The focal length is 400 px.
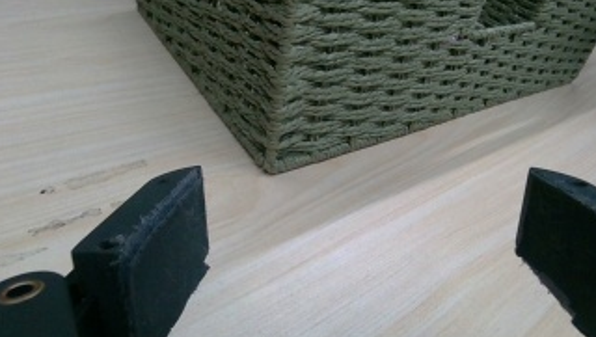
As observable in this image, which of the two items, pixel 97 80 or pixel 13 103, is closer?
pixel 13 103

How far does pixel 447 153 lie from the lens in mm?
280

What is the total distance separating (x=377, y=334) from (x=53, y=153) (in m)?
0.193

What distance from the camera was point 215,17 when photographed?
0.799 feet

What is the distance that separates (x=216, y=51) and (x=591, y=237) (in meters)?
0.225

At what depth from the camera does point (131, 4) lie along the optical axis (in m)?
0.395

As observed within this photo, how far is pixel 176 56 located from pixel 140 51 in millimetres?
33

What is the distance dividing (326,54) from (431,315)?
0.447ft

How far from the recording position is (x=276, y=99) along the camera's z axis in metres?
0.207

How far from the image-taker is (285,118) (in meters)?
0.216

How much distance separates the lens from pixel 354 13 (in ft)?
0.654

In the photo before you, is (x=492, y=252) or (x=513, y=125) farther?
(x=513, y=125)

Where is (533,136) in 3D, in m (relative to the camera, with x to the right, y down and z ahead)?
(0.193, -0.026, 0.315)

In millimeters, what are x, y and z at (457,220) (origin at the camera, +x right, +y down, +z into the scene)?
(93, 30, 230)

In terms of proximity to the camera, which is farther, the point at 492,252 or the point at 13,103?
the point at 13,103

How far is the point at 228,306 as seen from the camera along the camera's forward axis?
0.568ft

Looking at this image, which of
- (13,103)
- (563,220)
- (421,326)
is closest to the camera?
(563,220)

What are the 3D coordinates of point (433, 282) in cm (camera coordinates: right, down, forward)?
(6.7, 5.6, 19.5)

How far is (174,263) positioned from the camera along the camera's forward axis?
0.082 meters

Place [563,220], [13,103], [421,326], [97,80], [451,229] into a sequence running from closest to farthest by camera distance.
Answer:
[563,220]
[421,326]
[451,229]
[13,103]
[97,80]

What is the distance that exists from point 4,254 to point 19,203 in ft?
0.096

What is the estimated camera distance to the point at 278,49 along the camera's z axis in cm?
19.4

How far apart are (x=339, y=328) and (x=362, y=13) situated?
15.1 cm
